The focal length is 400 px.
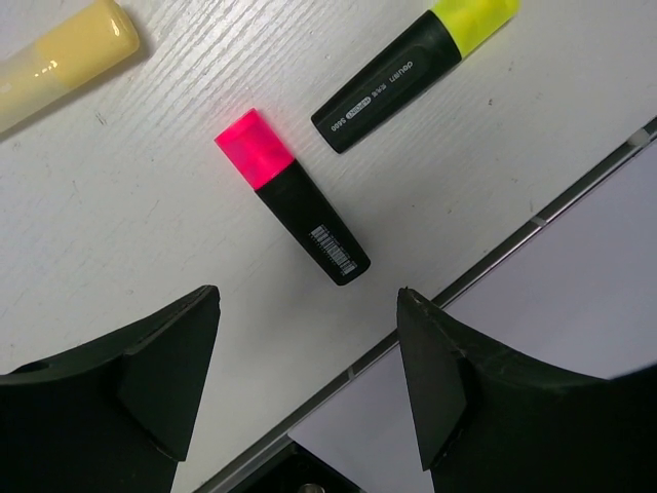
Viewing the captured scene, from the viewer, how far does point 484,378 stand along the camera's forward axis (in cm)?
6.9

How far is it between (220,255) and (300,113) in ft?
0.300

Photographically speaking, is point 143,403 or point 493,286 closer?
point 143,403

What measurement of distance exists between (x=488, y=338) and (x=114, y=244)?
0.686ft

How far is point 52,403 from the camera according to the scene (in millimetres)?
60

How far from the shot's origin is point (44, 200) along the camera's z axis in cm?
22.0

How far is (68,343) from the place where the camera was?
25.4cm

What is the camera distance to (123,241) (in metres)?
0.230

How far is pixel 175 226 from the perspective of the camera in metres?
0.227

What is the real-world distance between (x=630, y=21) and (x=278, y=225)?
0.202 m

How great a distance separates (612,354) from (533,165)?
0.471 feet

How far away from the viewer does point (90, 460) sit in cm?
7.2

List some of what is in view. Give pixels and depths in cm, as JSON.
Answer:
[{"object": "table", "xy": [155, 205], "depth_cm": 22.3}, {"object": "stick", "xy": [62, 57], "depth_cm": 17.9}]

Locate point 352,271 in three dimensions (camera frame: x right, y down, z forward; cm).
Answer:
(1.8, 1.2, 22.6)

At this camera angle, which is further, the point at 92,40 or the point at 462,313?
the point at 462,313

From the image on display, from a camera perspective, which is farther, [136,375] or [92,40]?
[92,40]

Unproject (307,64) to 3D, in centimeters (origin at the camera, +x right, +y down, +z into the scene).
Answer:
(-0.7, -9.2, 19.8)

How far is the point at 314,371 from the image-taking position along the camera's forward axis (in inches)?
10.44
